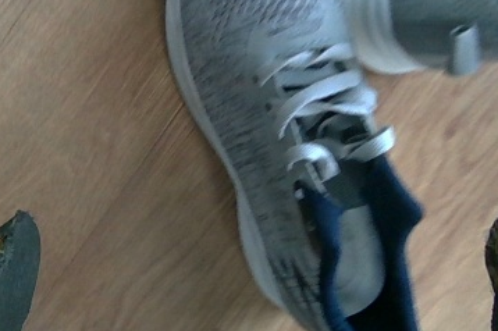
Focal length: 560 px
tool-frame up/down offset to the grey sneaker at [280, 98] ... Down 5 cm.
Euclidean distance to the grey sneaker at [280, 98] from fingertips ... 15 cm.
